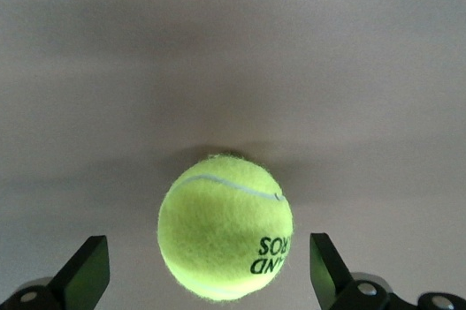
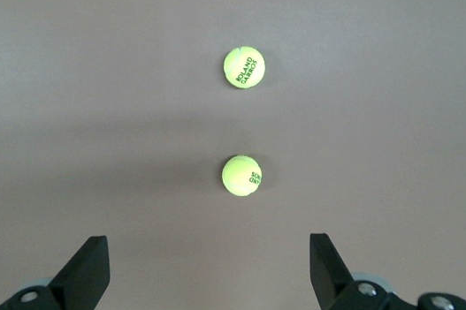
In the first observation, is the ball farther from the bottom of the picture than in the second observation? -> No
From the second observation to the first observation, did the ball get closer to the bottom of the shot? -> Yes
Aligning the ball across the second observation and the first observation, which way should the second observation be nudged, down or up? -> Down
